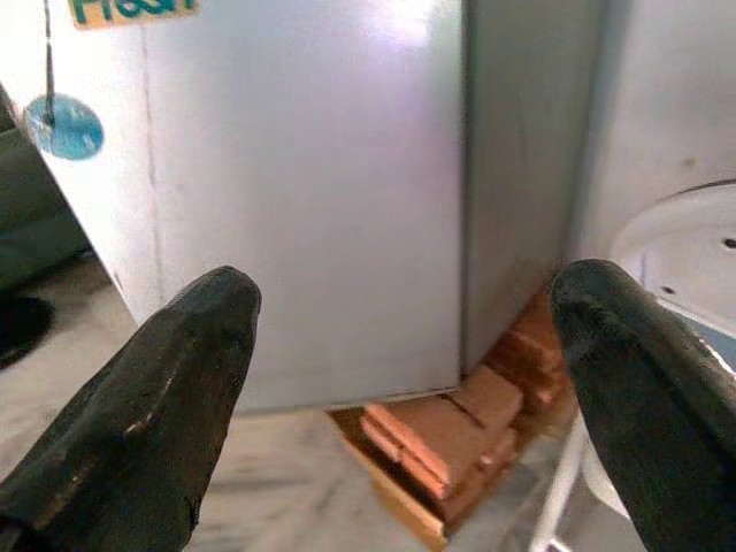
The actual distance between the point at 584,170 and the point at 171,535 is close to ninety-two centimetres.
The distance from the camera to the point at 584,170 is eighty-five centimetres.
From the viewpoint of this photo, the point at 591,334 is eight centimetres away.
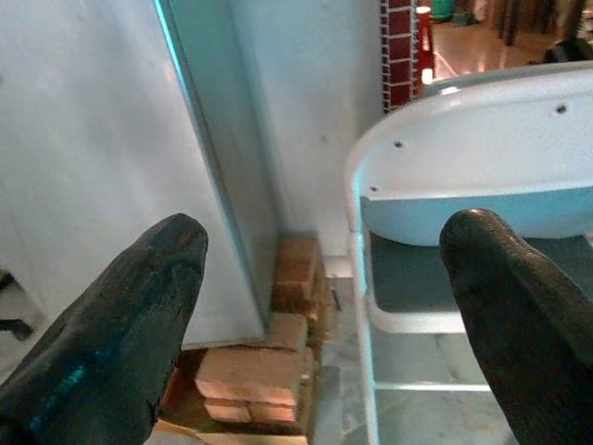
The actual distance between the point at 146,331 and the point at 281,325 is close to eighty centimetres.
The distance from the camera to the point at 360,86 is eighty-five centimetres.
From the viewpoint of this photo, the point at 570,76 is thirty-one centimetres away.
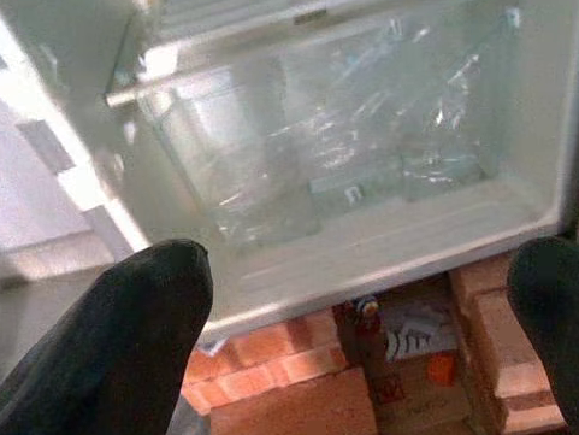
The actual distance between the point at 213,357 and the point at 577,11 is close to forty-eight centimetres.
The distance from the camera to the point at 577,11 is thirty-six centimetres.
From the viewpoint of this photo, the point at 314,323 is fifty-five centimetres away.
